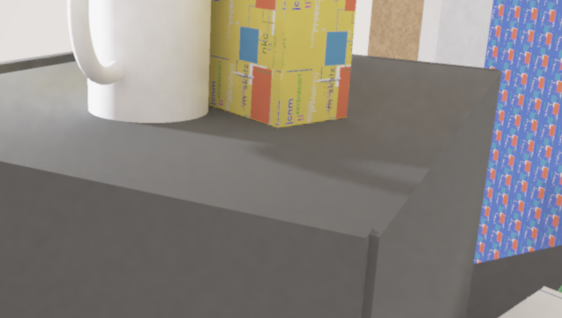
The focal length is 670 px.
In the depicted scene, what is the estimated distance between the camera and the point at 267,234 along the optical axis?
0.786 ft

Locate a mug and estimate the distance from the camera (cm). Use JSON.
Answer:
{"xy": [143, 26], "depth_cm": 34.8}

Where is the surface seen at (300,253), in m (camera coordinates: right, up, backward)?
(0.007, -0.033, -0.236)

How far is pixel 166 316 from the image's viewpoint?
267 millimetres

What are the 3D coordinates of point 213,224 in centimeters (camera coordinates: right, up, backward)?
(-2.5, -2.4, -24.8)

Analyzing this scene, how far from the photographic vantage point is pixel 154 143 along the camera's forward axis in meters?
0.324

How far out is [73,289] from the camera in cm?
28.3

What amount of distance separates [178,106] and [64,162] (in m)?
0.094

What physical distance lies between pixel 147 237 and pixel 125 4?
0.142 metres

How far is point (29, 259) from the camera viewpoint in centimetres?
28.9

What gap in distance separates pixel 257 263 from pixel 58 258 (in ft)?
0.308

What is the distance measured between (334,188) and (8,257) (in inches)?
5.81

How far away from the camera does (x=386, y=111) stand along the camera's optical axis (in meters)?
0.427

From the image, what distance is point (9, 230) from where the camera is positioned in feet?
0.951

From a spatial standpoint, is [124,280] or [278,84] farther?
[278,84]

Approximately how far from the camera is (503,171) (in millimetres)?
1936
